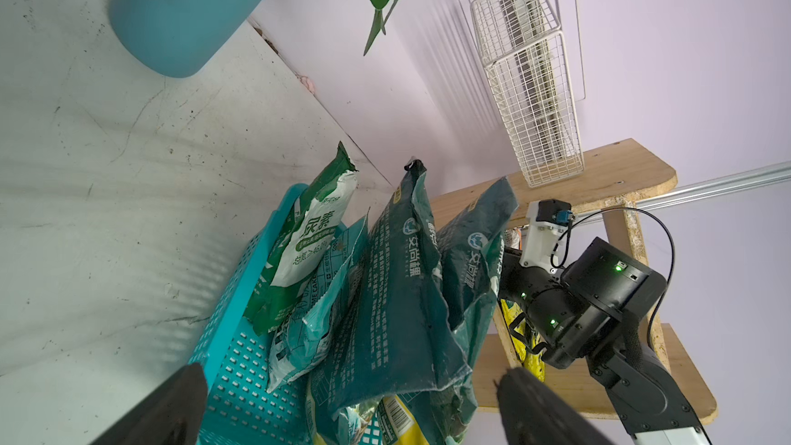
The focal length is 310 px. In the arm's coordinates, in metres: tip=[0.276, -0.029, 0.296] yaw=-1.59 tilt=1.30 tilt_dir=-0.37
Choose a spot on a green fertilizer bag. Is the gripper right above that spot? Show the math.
Green fertilizer bag: pixel (305, 237)
Where the gripper would land: (69, 431)
Offset right in the picture ≈ 0.078 m
Offset up in the picture ≈ 0.142 m
Picture right, in the arm's axes = (cos(yaw), sin(yaw)) = (cos(-1.59), sin(-1.59)) = (-0.019, -1.000)
Picture up, in the arm's axes = (-sin(yaw), cos(yaw)) = (1.000, -0.019)
Move = offset right · picture right + offset up · picture up = 0.078 · (-0.019, -1.000) + 0.142 · (1.000, -0.019) = (0.141, -0.081) m
Goal = tip + move = (0.276, -0.029) + (0.141, -0.081) = (0.417, -0.110) m
Length of the move = √(0.141² + (-0.081)²) = 0.163 m
Lined up (within 0.02 m)? 0.163 ≥ 0.02, so no
